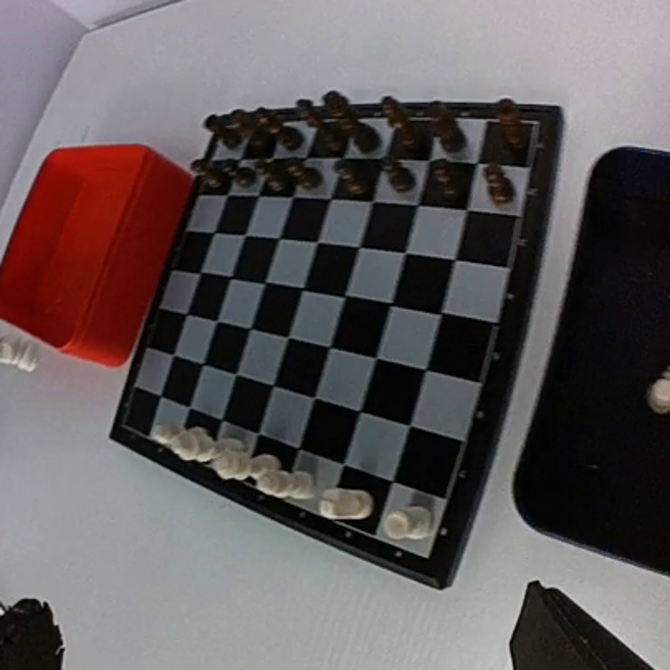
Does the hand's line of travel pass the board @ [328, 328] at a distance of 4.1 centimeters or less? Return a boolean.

false

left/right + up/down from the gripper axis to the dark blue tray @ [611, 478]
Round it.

0.16 meters to the right and 0.08 meters down

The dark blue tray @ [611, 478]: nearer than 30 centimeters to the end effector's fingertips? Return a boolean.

true

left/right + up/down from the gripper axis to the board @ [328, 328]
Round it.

0.03 meters to the right and 0.06 meters down

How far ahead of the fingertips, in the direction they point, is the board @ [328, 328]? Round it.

0.26 meters

